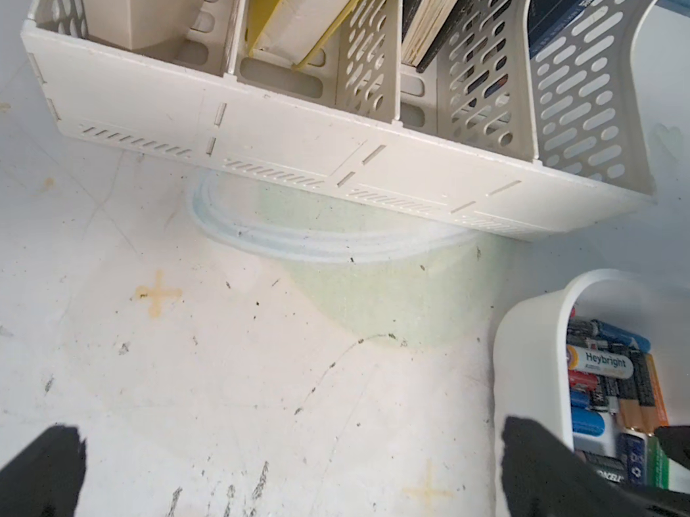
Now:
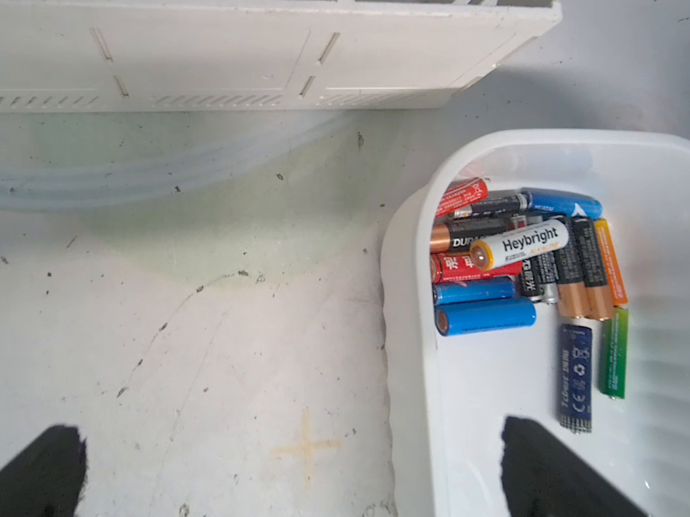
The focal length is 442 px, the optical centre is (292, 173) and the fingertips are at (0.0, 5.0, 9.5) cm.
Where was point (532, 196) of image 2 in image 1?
[601, 325]
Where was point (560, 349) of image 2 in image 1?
[619, 453]
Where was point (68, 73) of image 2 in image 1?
[324, 164]
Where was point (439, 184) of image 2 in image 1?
[569, 296]
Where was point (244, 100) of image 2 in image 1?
[410, 206]
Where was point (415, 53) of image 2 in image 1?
[553, 204]
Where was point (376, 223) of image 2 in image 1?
[487, 319]
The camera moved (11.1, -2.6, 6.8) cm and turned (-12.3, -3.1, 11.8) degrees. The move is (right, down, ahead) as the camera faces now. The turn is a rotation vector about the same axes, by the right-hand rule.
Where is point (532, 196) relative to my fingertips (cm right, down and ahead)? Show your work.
In image 1: (601, 325)
Lens distortion: small
Corrected for the turn = (601, 325) rotated by (12.3, 3.1, -11.8) degrees = (642, 161)
Shift in x = 642 - 532 = 110 px
Pixels from centre = 642 - 292 = 350 px
Depth = (focal length * move right - pixels from centre * move ahead) / shift = (442 * 11.1 - 350 * 6.8) / 110 = (4906.2 - 2380) / 110 = 2526.2 / 110 = 23.0 cm
Right of the camera = (x - centre x) * depth / focal length = (532 - 292) * 23.0 / 442 = 12.5 cm
Down from the camera = (y - centre y) * depth / focal length = (196 - 173) * 23.0 / 442 = 1.2 cm
From the fingertips = (right, down, depth) - fingertips = (12.5, 1.2, 23.0) - (0.0, 5.0, 9.5) = (12.5, -3.8, 13.5) cm
If I closed now, would that point be between the fingertips? no
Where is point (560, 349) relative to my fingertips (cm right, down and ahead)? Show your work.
In image 1: (619, 453)
Lens distortion: small
Corrected for the turn = (619, 453) rotated by (12.3, 3.1, -11.8) degrees = (665, 275)
Shift in x = 665 - 560 = 105 px
Pixels from centre = 665 - 292 = 373 px
Depth = (focal length * move right - pixels from centre * move ahead) / shift = (442 * 11.1 - 373 * 6.8) / 105 = (4906.2 - 2536.4) / 105 = 2369.8 / 105 = 22.6 cm
Right of the camera: about 13.7 cm
Down from the camera: about 8.4 cm
From the fingertips = (right, down, depth) - fingertips = (13.7, 8.4, 22.6) - (0.0, 5.0, 9.5) = (13.7, 3.4, 13.1) cm
If I closed now, would that point be between the fingertips? no
